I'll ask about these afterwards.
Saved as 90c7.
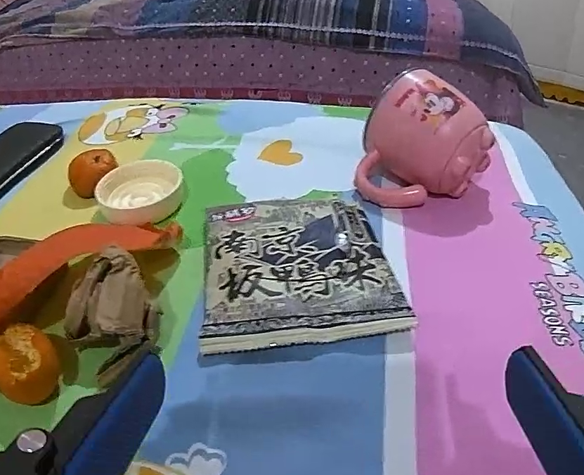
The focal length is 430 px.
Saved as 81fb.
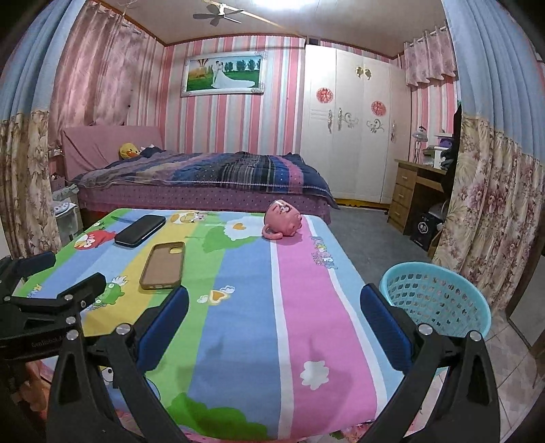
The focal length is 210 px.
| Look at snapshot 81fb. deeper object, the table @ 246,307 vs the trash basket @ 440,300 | the trash basket |
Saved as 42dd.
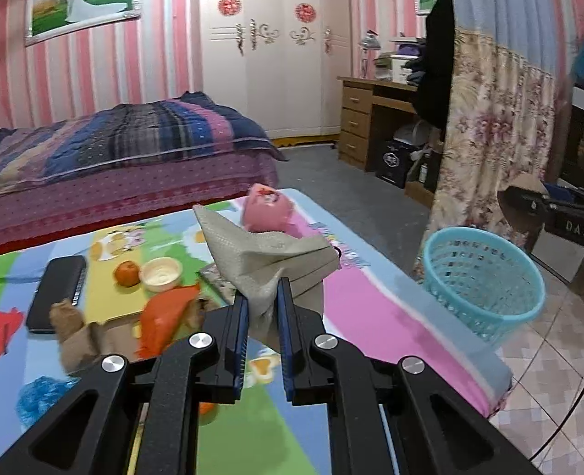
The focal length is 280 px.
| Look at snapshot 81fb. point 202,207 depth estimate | 50.3 in |
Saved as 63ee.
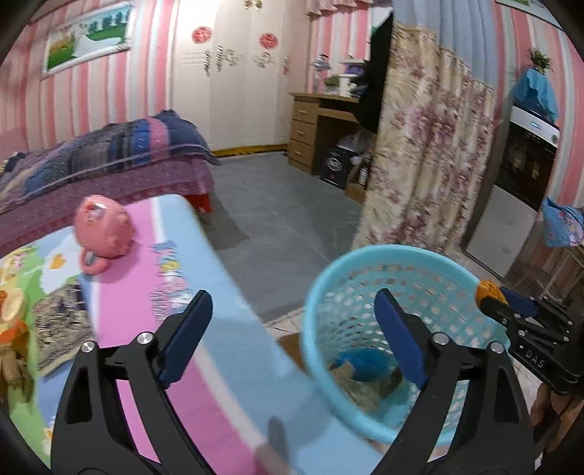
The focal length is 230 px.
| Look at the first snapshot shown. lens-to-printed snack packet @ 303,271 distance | 8.5 in |
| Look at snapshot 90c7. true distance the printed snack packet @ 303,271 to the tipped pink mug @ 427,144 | 4.8 in |
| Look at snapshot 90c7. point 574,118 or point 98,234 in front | point 98,234 |
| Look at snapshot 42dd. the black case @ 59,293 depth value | 11.8 in |
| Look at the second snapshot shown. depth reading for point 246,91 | 106.5 in |
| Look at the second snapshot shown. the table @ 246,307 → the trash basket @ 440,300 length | 17.2 in |
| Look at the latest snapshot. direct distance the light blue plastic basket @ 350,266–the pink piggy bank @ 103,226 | 11.9 in |
